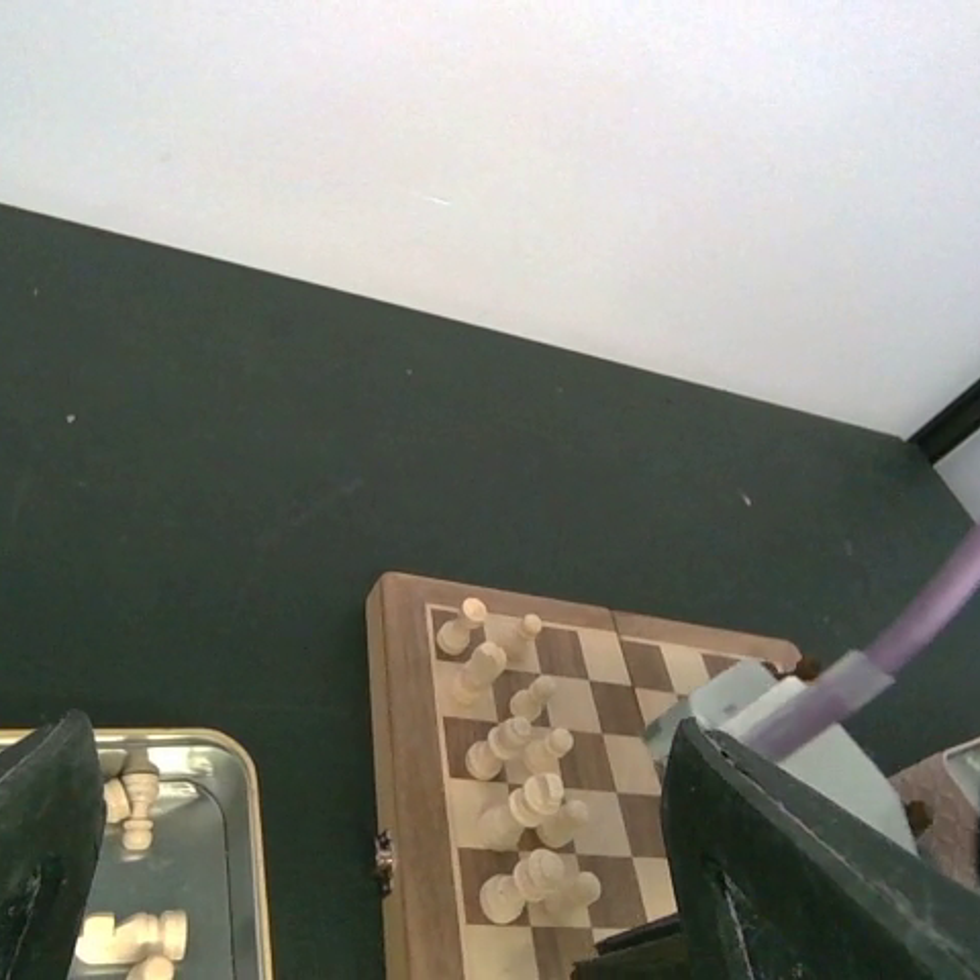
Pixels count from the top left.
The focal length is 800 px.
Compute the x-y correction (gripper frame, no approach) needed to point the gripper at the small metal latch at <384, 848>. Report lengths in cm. 0.1 centimeters to the left / 21.2 centimeters down
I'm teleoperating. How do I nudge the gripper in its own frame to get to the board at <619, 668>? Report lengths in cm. 12.8 centimeters to the right / 20.6 centimeters down / 28.8 centimeters forward
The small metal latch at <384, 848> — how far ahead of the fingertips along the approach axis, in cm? 17.1 centimeters
